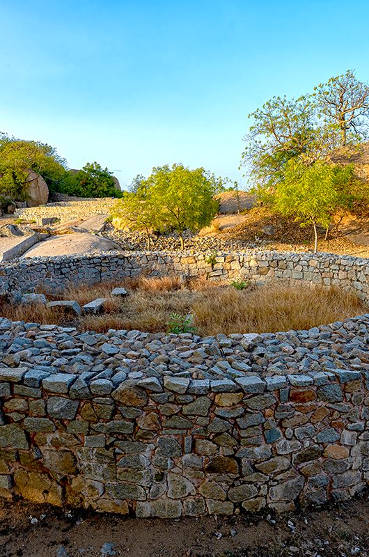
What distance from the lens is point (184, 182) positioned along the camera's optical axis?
16.6 m

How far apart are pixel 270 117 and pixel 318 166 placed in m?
8.34

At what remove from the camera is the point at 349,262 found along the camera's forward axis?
31.1 ft

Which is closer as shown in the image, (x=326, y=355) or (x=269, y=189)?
(x=326, y=355)

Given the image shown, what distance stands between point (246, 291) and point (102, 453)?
245 inches

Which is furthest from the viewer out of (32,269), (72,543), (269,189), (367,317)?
(269,189)

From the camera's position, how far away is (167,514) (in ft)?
10.9

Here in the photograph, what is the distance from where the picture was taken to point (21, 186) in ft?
116

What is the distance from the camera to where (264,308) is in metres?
6.34

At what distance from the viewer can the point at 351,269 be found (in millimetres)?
9430

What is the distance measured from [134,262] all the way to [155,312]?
5.49 meters

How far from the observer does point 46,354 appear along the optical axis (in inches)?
156

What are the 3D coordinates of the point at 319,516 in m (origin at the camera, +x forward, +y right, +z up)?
(3.35, 1.42, -2.51)

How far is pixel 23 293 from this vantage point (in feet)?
31.2

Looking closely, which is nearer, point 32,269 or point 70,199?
point 32,269

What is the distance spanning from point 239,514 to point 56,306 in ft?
17.8

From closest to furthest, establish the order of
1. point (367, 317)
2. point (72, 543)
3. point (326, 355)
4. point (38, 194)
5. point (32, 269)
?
point (72, 543) < point (326, 355) < point (367, 317) < point (32, 269) < point (38, 194)

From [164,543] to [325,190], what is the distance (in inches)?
608

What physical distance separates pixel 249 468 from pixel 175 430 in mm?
867

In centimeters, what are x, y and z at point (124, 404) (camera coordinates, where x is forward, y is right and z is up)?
(317, -60, -125)

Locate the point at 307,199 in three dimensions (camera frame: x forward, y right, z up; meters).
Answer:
(15.52, 6.00, 3.86)

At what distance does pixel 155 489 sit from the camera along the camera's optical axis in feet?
10.8

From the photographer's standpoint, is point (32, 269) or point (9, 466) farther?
point (32, 269)
